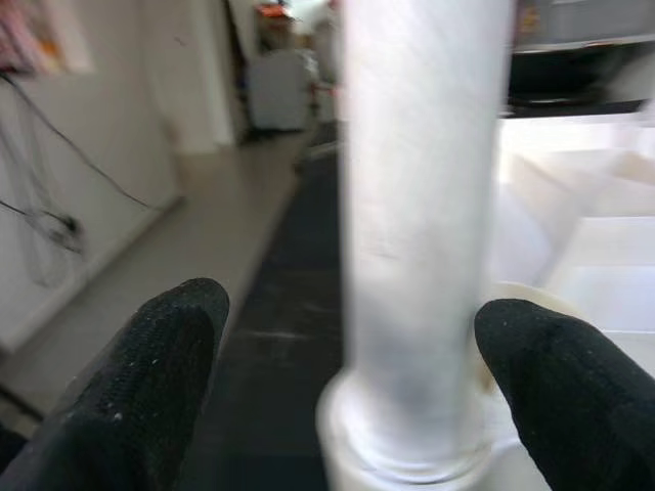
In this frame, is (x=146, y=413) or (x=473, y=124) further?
(x=473, y=124)

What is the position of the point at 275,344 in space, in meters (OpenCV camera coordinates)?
(-0.041, 0.072, 0.303)

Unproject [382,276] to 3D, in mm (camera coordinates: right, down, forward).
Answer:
(13, 8, 106)

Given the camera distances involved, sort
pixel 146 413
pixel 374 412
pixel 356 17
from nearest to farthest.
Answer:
pixel 146 413
pixel 356 17
pixel 374 412

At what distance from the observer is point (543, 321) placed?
0.079 metres

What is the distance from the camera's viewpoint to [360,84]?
0.094 m

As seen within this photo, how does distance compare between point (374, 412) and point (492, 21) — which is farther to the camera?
point (374, 412)

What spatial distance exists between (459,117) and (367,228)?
34mm

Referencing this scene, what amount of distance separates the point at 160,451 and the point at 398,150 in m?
0.074

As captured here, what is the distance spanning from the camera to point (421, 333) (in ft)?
0.353

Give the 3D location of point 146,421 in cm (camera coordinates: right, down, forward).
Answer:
(-2.8, 2.6, 6.2)

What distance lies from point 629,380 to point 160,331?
7.5cm

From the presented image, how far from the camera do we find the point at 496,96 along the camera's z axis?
3.57 inches

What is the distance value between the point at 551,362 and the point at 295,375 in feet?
0.722

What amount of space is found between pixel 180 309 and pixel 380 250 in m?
0.049

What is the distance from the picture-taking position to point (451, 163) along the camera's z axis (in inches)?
3.64

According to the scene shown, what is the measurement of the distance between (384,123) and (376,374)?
2.76 inches

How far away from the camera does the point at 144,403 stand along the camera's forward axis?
6.1cm

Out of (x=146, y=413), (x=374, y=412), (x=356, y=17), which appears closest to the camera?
(x=146, y=413)

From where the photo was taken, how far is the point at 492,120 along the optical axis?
0.093m

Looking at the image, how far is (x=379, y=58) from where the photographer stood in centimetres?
8.7

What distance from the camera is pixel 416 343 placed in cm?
10.9
